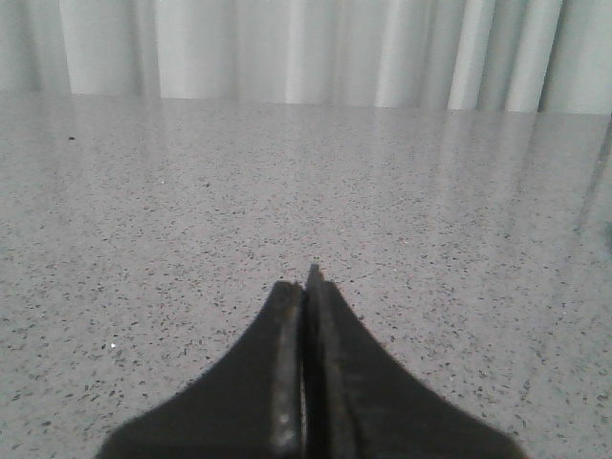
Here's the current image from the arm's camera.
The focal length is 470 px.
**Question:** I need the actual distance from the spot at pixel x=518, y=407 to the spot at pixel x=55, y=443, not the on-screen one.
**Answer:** 17.9 cm.

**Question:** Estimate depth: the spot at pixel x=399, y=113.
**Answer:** 66.3 cm.

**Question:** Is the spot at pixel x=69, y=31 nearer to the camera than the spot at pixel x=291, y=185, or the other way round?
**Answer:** The spot at pixel x=291, y=185.

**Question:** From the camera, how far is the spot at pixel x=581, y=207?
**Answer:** 38.4 cm.

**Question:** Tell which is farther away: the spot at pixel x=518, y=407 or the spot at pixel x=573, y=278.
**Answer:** The spot at pixel x=573, y=278.

